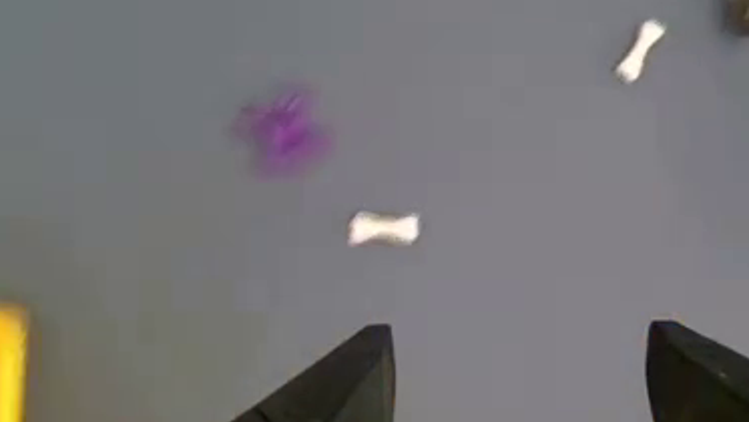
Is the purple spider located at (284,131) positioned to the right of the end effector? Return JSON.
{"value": false}
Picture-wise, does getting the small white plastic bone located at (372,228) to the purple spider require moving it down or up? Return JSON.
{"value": "up"}
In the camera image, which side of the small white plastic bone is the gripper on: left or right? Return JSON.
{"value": "right"}
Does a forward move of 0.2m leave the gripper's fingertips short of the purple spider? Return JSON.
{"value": false}
